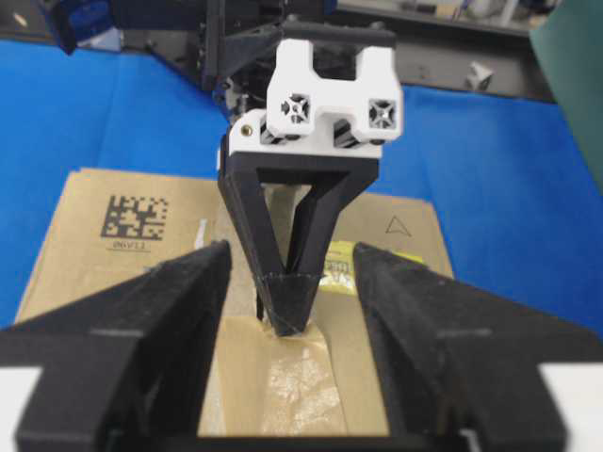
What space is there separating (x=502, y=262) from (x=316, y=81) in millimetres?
337

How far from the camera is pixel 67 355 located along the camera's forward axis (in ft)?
0.250

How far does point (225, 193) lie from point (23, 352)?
0.595 feet

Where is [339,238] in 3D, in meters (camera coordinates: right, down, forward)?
(0.022, 0.003, 0.319)

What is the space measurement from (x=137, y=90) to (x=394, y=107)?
1.401 ft

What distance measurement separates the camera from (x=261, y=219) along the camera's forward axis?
23.8cm

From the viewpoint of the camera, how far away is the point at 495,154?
58.9 centimetres

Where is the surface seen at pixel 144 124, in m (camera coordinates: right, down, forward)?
(-0.136, -0.097, 0.544)

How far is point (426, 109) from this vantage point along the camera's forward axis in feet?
2.052

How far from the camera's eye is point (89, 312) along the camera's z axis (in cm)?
9.1

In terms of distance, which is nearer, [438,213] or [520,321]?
[520,321]

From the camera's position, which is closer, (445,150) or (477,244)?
(477,244)

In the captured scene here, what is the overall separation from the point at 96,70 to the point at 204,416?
45.1 cm

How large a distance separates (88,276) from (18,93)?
13.54 inches

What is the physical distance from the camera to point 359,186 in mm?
247

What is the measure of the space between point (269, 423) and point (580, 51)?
0.583 metres

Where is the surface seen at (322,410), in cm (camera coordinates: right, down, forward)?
(1.0, 7.1, 24.8)

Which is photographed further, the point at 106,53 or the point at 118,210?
the point at 106,53

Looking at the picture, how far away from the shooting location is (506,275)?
18.81 inches

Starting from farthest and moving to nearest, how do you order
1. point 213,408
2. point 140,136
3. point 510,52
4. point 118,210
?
point 510,52
point 140,136
point 118,210
point 213,408

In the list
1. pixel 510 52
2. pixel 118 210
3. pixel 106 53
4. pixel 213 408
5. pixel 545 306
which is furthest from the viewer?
pixel 510 52

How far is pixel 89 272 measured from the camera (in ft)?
0.924

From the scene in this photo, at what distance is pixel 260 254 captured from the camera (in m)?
0.239
